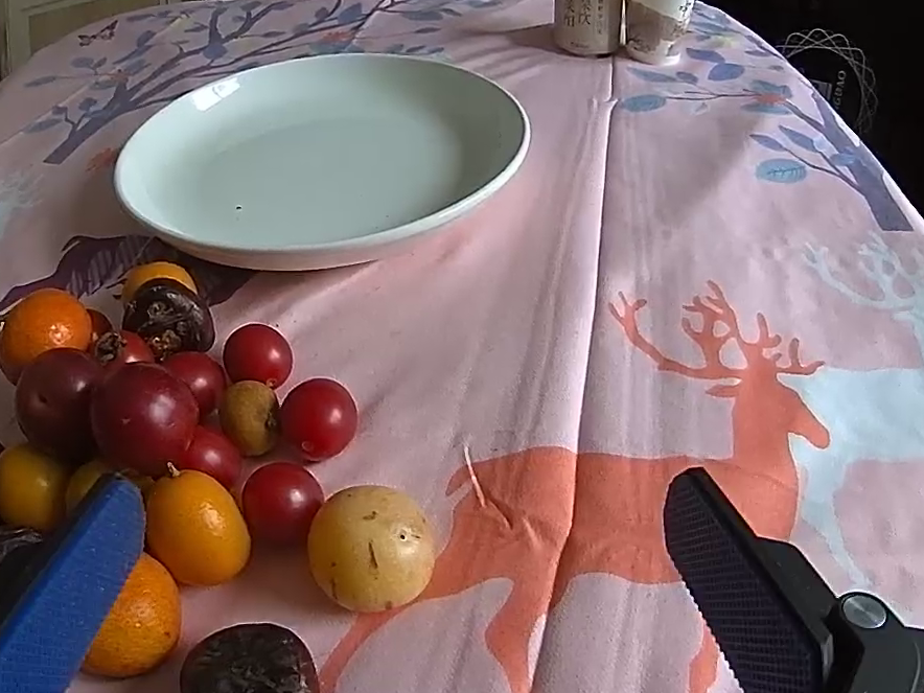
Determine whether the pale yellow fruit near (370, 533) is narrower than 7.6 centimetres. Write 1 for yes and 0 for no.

1

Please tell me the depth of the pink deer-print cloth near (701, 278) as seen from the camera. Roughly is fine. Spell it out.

thirty-one centimetres

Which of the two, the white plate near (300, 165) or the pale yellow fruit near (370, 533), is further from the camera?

the white plate

